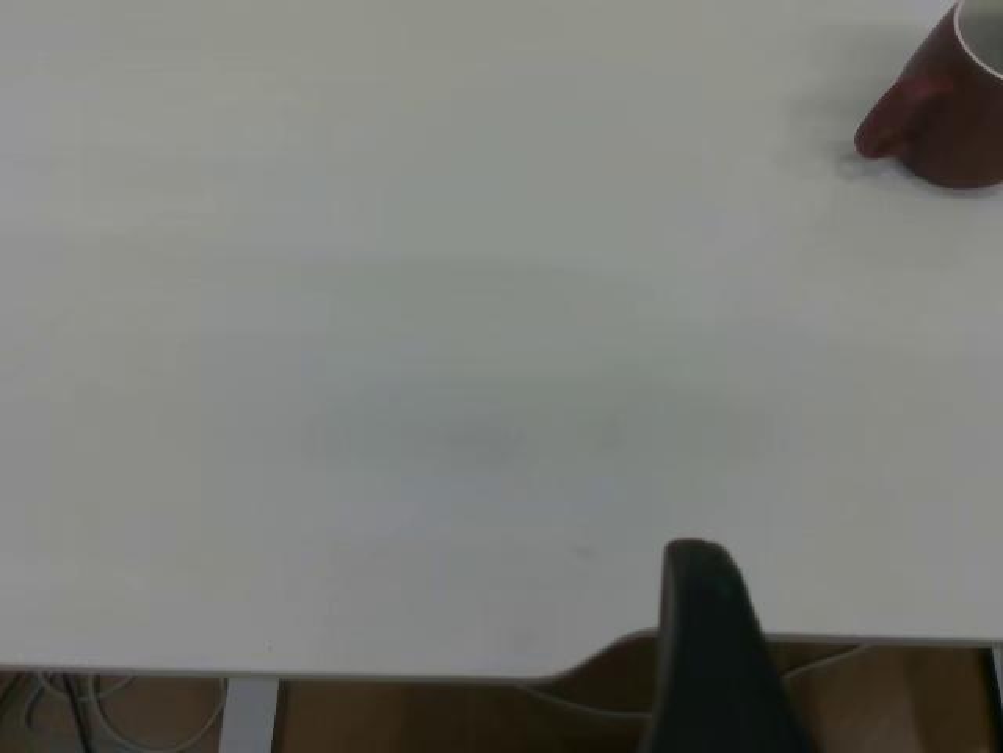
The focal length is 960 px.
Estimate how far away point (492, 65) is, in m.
0.618
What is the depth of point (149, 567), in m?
0.463
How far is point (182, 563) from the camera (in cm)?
46.5
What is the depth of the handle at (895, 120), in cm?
54.9
